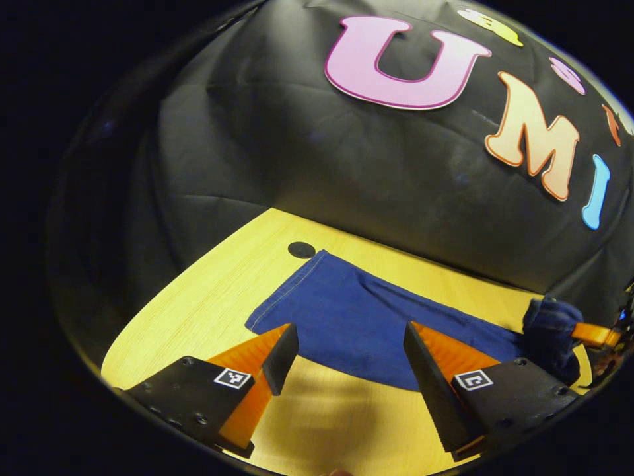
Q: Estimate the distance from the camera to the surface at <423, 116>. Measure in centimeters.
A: 29.2
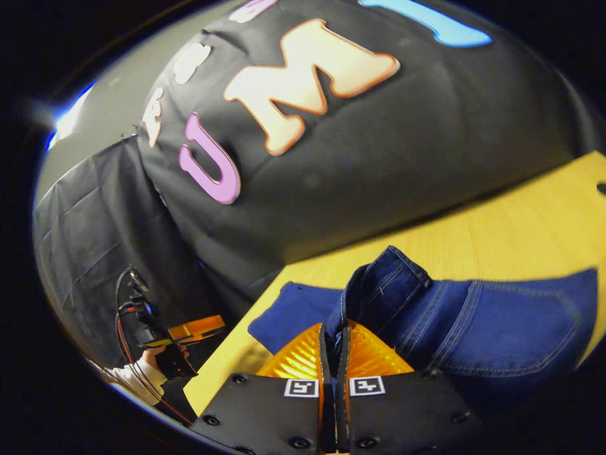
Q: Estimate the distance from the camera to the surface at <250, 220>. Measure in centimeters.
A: 69.8
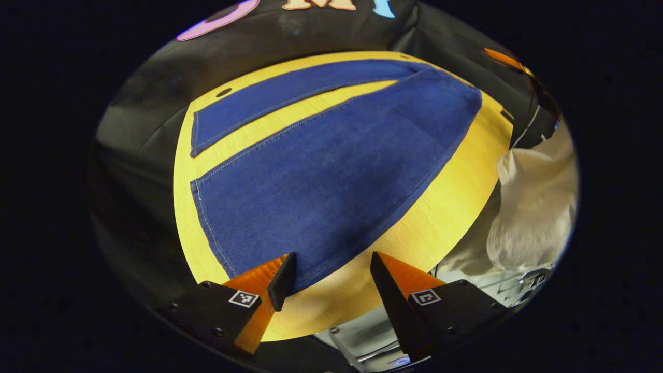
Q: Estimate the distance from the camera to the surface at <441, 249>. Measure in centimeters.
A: 13.8
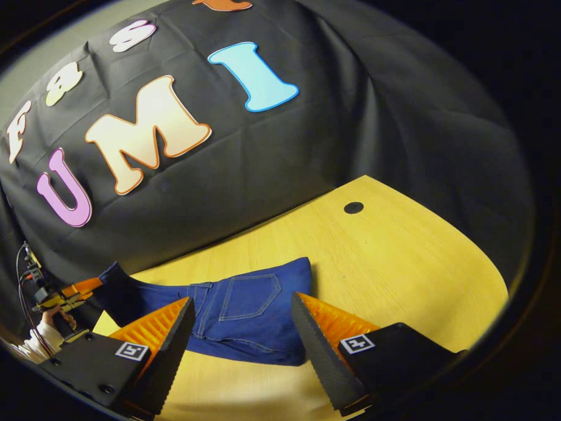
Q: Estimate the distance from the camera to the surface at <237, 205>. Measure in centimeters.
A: 61.1
